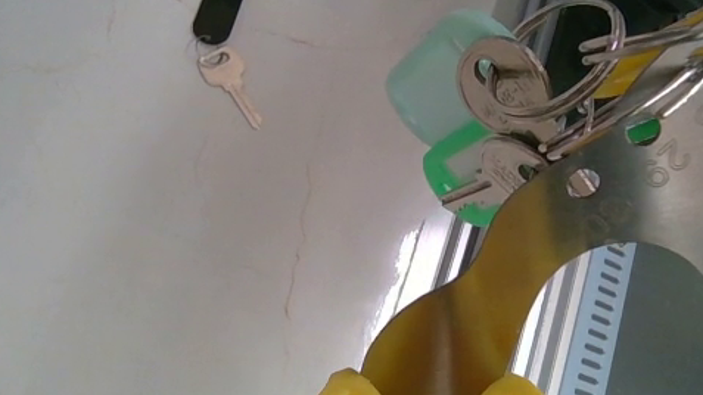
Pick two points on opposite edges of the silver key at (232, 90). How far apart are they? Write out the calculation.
True size ~ 4.9 cm
Edge pixels: (213, 52), (250, 125)
Size in pixels = sqrt((250 - 213)**2 + (125 - 52)**2) = 82 px
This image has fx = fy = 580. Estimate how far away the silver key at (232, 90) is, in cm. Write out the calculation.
Distance from the camera = focal length * true size / size in pixels = 580 * 4.9 / 82 = 34.7 cm
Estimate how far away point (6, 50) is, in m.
0.304
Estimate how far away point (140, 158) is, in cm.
32.2
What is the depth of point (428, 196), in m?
0.390
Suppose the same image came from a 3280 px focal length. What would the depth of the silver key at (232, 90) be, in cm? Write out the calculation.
Distance from the camera = focal length * true size / size in pixels = 3280 * 4.9 / 82 = 196.0 cm
